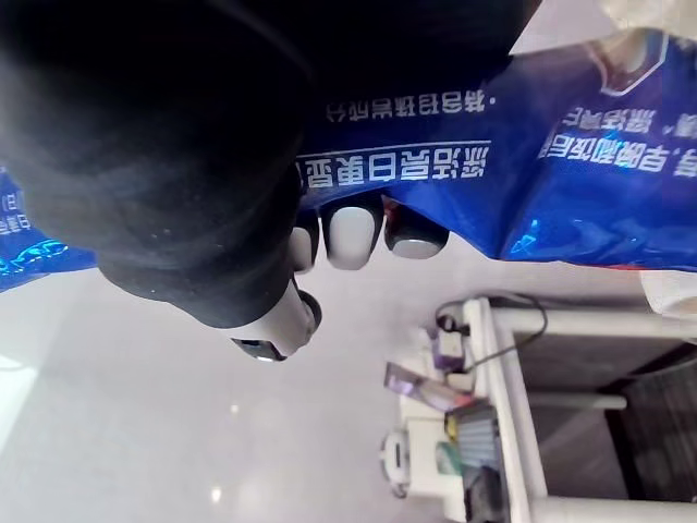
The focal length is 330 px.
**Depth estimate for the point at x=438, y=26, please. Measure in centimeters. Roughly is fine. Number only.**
7

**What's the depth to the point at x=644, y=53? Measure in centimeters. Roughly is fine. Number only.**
8

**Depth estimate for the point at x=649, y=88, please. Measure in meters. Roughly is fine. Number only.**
0.08

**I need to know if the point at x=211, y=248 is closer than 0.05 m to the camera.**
No.

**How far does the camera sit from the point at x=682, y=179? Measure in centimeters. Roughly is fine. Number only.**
8

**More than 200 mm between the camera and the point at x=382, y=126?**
No.

